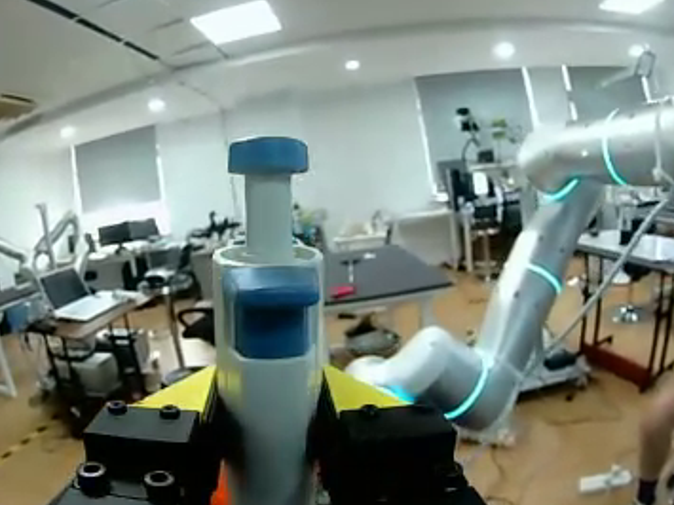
Input: How far does the point at (103,249) lie from the point of view of this shot? Roughly is fine.
Output: 5.3 m.
Input: Please identify which of the point at (403,6) and the point at (393,37) is nearest the camera.
Output: The point at (403,6).
Input: Is the point at (365,308) less than 1.3 m from the camera?
Output: No.
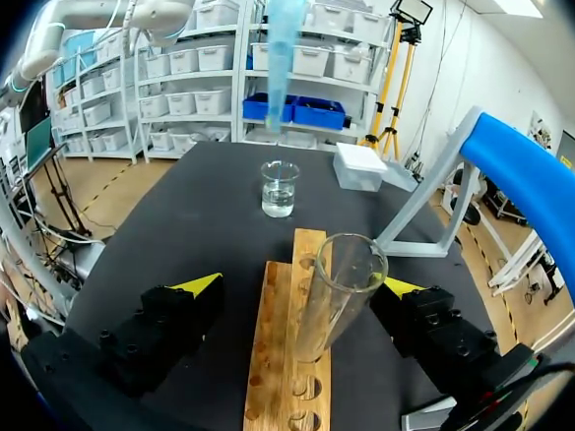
Input: How far does the point at (198,207) lie from the point of view of this shot? Roughly is fine.
Output: 0.4 m.
Input: Is the point at (302,39) less than 3 m from the camera?
Output: Yes.
